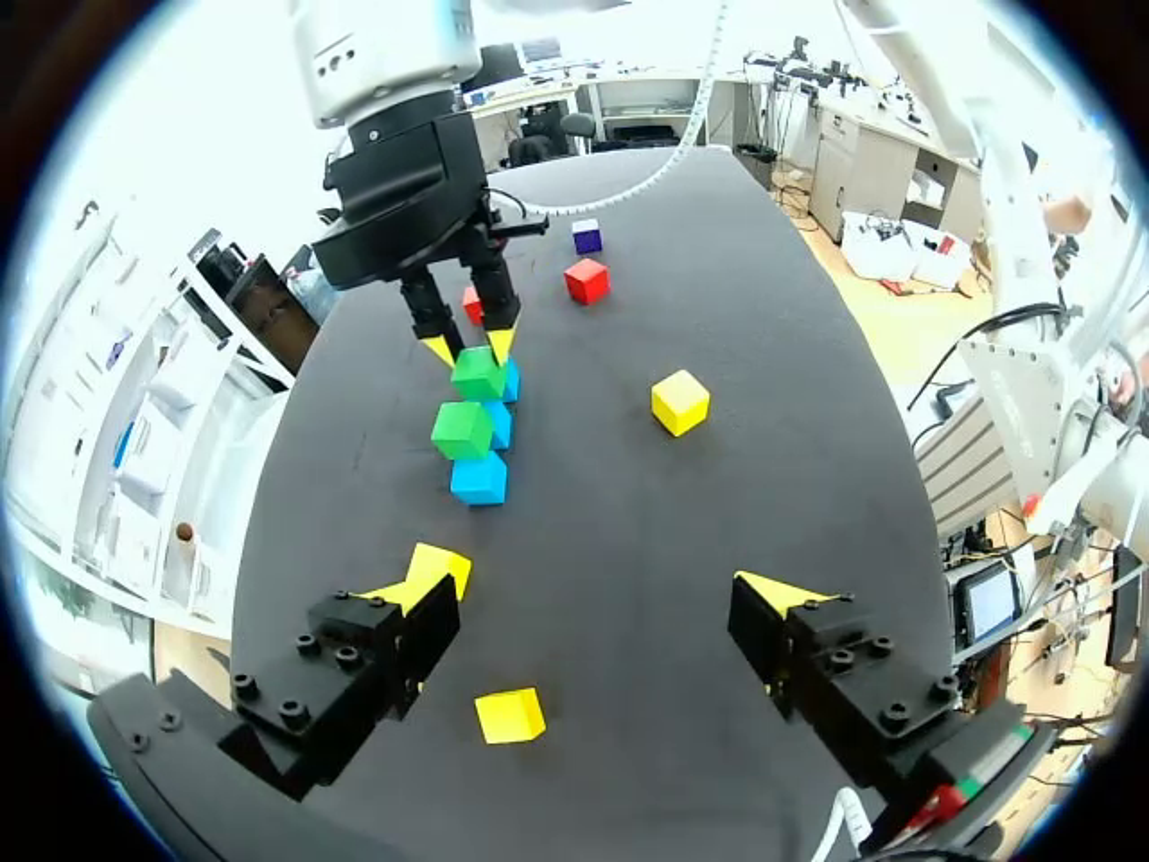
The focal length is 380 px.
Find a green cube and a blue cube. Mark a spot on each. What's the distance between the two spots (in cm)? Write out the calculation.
Green cube: at (464, 426), depth ≈ 23.6 cm
Blue cube: at (476, 480), depth ≈ 24.8 cm
Difference in the image plane ≈ 3.6 cm
Depth difference = 24.8 − 23.6 = 1.2 cm
Straight-line distance = √(difference in the image plane² + depth difference²) = √(3.6² + 1.2²) = 3.8 cm
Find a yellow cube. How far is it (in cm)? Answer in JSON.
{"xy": [508, 713], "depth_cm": 17.2}
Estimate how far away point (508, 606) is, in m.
0.23
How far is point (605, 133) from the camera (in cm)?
197.1
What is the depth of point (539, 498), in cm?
26.8
